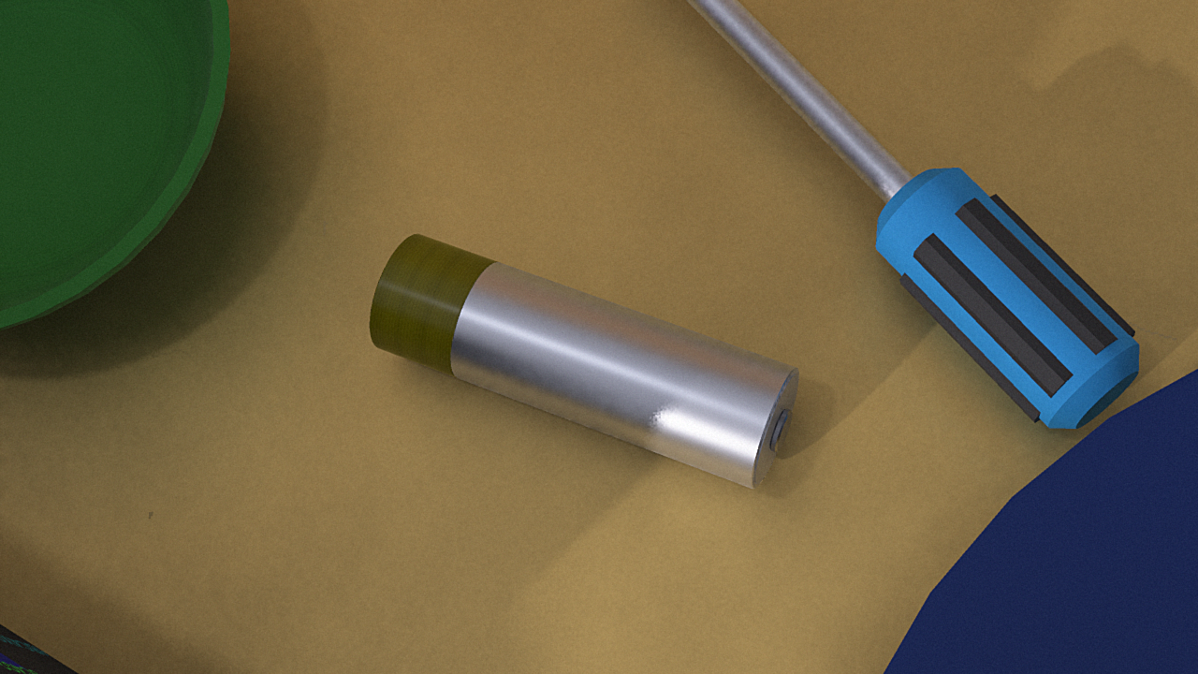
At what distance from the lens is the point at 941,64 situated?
0.32 metres

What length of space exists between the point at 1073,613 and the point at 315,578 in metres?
0.12

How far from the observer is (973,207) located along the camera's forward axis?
286 millimetres

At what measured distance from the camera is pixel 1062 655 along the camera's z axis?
0.875 ft

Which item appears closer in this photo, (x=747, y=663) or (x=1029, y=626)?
(x=1029, y=626)

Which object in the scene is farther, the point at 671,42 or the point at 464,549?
the point at 671,42

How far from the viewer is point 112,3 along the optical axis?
0.34 meters

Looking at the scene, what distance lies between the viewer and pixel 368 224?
324mm

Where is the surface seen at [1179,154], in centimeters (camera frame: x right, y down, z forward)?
(9.9, -3.1, 30.4)

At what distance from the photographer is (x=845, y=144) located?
30.1cm

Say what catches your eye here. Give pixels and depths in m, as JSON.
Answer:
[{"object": "battery", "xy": [585, 358], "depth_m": 0.288}]

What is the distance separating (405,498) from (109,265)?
0.208 ft

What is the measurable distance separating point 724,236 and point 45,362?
0.413 feet

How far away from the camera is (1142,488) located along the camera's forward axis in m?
0.27

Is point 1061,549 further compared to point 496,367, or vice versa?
point 496,367

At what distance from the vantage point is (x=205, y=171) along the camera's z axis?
33.3 cm

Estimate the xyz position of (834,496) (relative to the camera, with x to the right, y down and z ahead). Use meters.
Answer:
(0.039, 0.026, 0.295)

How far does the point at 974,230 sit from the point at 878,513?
1.92 inches
